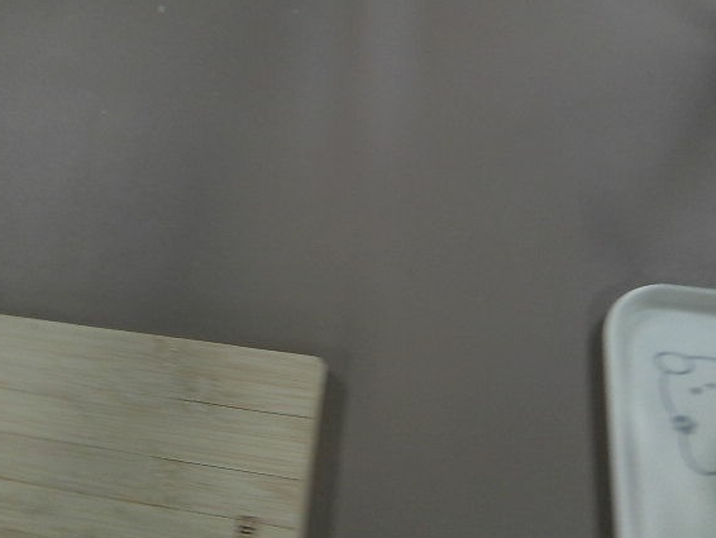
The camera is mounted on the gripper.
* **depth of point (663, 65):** 40.9 cm
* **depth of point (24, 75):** 45.2 cm
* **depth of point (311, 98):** 42.0 cm
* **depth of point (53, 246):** 38.4 cm
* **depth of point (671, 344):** 32.1 cm
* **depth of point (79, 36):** 46.6 cm
